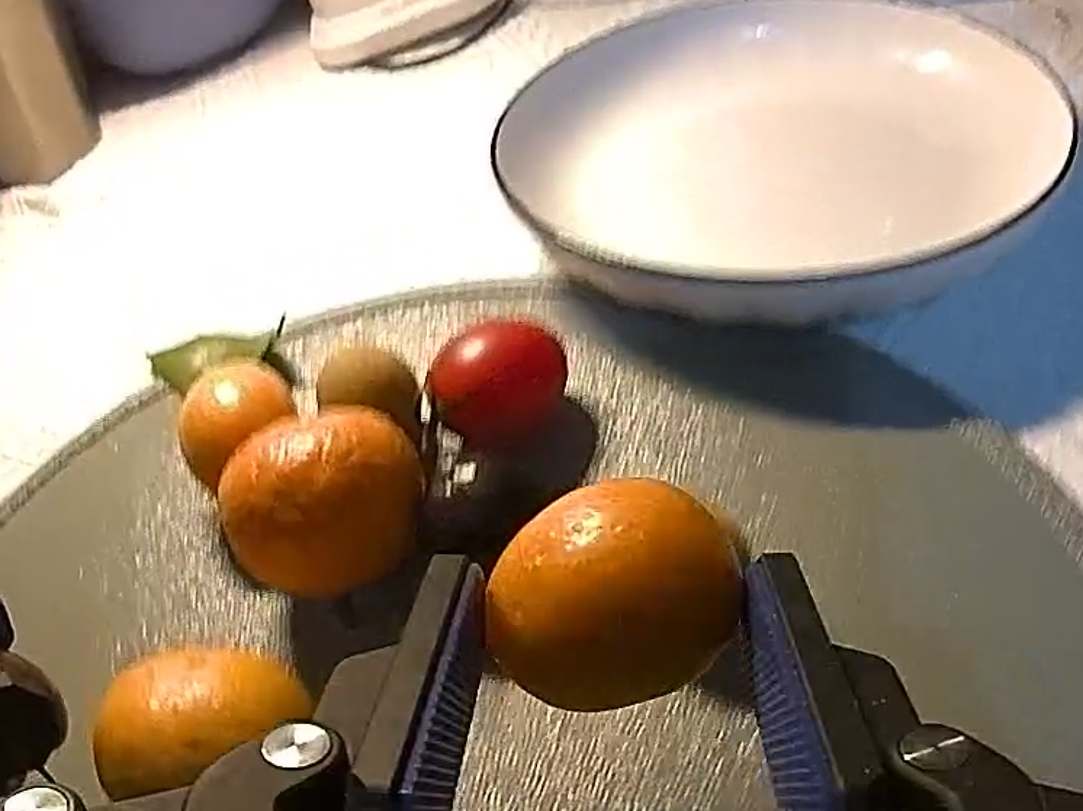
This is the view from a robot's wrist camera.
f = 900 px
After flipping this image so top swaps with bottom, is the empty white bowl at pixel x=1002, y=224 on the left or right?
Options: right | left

right

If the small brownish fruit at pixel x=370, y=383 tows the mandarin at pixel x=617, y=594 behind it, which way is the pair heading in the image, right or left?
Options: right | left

left

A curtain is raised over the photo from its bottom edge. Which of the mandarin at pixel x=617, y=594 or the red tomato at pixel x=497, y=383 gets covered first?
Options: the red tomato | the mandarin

the mandarin

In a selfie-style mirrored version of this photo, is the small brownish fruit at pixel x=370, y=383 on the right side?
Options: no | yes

yes

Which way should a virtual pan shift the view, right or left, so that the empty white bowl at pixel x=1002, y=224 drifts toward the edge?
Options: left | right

left

